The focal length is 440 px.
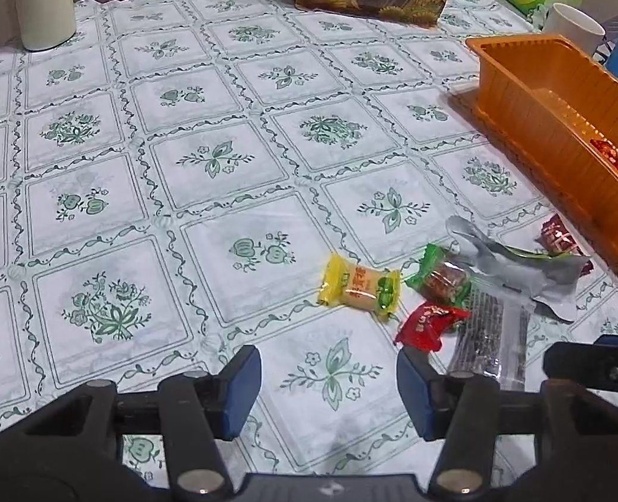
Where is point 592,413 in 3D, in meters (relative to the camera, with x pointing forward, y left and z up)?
(0.070, -0.056, -0.033)

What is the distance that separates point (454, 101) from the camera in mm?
401

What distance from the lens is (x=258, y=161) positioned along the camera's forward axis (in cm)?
31.4

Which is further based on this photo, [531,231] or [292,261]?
[531,231]

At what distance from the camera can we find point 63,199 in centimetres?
27.3

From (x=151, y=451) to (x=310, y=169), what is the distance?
0.711ft

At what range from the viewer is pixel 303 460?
0.202 meters

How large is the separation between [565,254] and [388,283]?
12.7cm

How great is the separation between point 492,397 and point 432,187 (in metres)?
0.255

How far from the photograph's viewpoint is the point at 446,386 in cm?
10.1

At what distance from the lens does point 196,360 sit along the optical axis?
225mm

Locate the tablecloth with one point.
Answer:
(118,181)

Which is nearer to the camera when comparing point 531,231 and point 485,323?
point 485,323

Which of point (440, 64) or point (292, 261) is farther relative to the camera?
point (440, 64)

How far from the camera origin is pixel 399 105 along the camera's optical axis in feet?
1.249

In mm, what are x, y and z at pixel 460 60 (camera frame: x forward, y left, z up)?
(460, -175, 223)

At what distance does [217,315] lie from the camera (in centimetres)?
24.2

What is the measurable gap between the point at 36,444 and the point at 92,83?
1.233 ft
